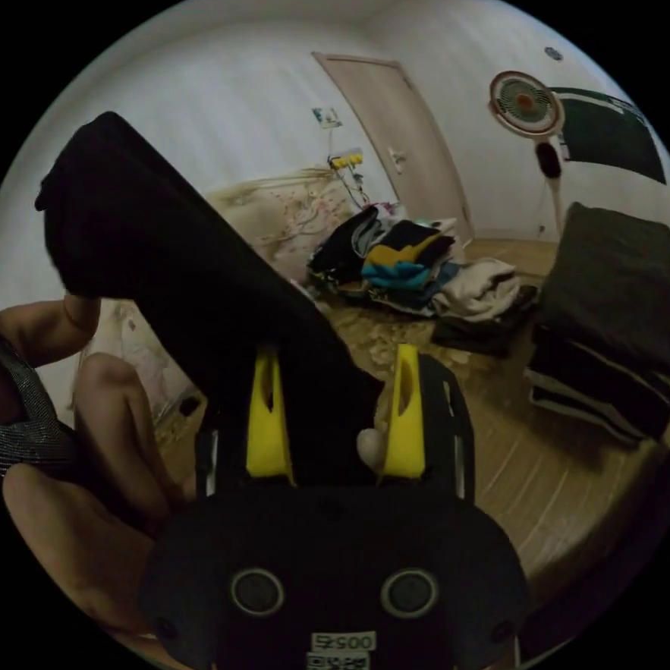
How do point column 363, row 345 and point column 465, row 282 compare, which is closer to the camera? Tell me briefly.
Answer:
Should be point column 465, row 282.
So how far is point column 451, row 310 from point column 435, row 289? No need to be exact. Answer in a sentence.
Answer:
I'd say 123 millimeters.
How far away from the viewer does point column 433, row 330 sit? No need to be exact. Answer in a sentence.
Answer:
That's 906 millimeters.
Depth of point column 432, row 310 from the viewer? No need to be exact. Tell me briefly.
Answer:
Close to 951 millimeters.
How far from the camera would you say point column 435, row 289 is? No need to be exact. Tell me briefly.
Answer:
901 millimeters from the camera.
